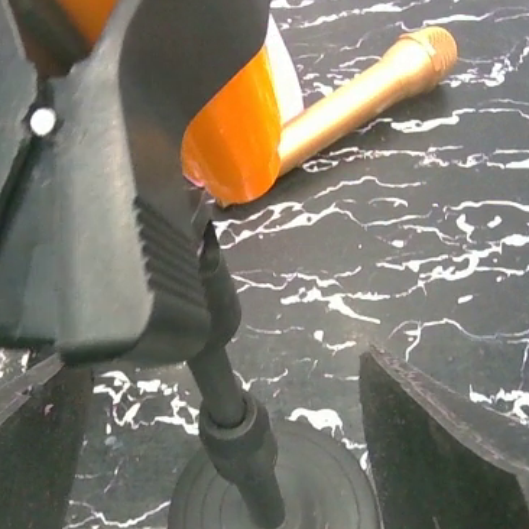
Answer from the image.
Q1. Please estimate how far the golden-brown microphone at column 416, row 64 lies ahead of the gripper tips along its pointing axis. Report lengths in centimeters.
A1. 33.6 cm

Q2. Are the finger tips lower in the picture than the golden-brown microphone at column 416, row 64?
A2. Yes

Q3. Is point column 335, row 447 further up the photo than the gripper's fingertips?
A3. No

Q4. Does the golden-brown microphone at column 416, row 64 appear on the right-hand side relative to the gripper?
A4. Yes

